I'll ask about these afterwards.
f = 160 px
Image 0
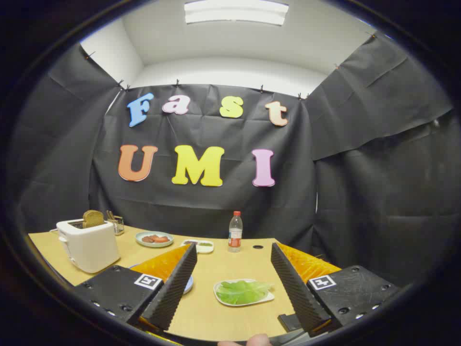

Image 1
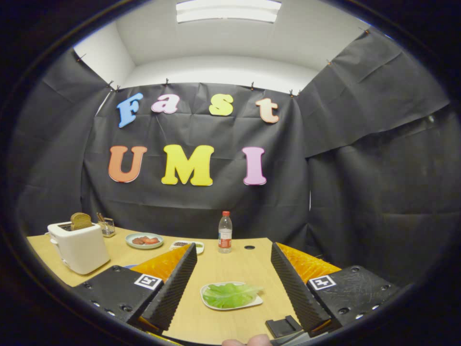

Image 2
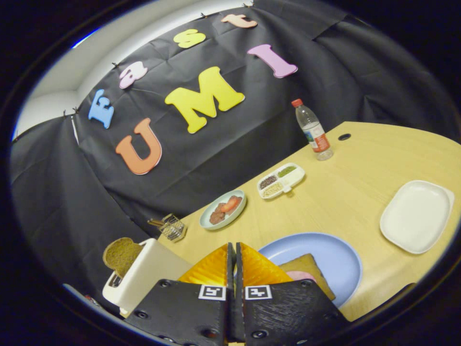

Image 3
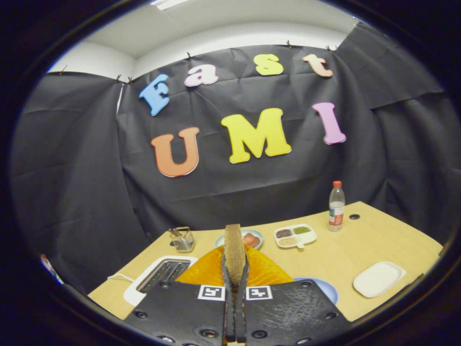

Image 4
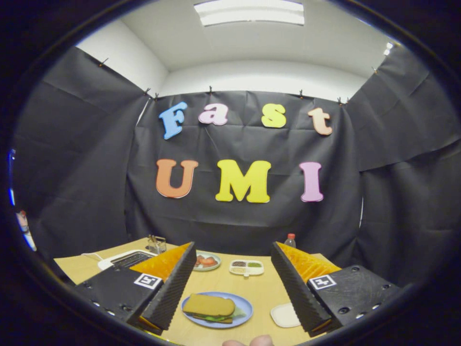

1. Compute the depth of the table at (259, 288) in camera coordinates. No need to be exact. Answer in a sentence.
Seen from the camera, the table at (259, 288) lies at a depth of 41 cm.
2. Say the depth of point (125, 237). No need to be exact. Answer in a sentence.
Point (125, 237) lies at roughly 89 cm from the camera.
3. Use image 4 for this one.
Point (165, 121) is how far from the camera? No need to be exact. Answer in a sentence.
The distance between the lens and point (165, 121) is 118 cm.
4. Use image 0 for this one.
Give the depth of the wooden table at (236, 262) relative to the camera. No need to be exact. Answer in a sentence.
By my estimate, the wooden table at (236, 262) is 52 cm from the camera.
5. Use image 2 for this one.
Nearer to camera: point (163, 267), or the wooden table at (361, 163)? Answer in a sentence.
Between point (163, 267) and the wooden table at (361, 163), the one closer to the camera is point (163, 267).
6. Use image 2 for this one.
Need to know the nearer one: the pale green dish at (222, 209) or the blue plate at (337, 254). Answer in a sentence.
Between the pale green dish at (222, 209) and the blue plate at (337, 254), the one that comes first in depth is the blue plate.
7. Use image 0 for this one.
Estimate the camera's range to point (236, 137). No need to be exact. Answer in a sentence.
The camera sees point (236, 137) at a depth of 116 cm.
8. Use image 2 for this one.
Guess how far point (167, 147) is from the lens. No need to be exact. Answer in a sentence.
The distance between the lens and point (167, 147) is 81 cm.
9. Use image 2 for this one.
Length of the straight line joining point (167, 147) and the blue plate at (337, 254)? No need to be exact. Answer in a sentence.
Taking depth into account, point (167, 147) and the blue plate at (337, 254) are 88 cm apart.
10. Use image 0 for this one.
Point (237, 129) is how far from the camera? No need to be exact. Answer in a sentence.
The camera is separated from point (237, 129) by 118 cm.
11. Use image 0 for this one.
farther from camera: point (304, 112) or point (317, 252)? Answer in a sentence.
Between point (304, 112) and point (317, 252), the one lying at greater depth is point (304, 112).
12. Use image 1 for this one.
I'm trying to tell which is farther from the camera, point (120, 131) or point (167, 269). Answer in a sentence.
Of the pair point (120, 131) and point (167, 269), the one farther out is point (120, 131).
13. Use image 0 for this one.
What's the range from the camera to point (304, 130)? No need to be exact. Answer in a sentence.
Point (304, 130) lies at roughly 117 cm from the camera.
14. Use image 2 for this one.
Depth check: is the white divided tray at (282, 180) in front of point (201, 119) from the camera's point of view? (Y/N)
Y
